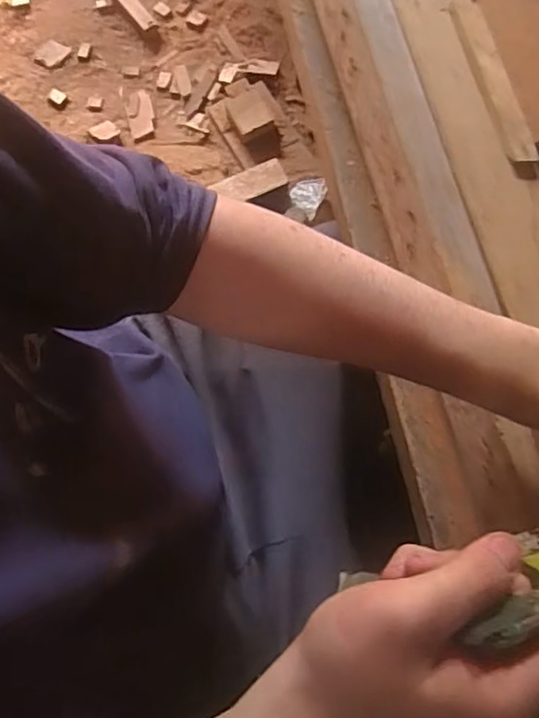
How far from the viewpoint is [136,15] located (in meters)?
0.92

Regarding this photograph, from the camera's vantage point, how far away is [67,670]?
0.30m

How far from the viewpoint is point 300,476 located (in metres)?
0.55

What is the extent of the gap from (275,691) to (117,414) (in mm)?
229

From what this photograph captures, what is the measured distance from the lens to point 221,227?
34.8 centimetres

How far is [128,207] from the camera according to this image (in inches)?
12.34

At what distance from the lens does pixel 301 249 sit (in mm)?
356

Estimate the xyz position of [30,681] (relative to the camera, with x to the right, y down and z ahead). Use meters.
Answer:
(-0.103, 0.139, 0.265)

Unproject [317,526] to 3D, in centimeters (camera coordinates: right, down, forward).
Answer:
(4.4, 14.7, 53.4)

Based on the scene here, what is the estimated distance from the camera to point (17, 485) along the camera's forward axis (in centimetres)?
29.6

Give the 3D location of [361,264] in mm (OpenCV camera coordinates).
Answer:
(57, -57, 363)

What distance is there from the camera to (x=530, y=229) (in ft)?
1.59

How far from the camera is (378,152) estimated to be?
505mm
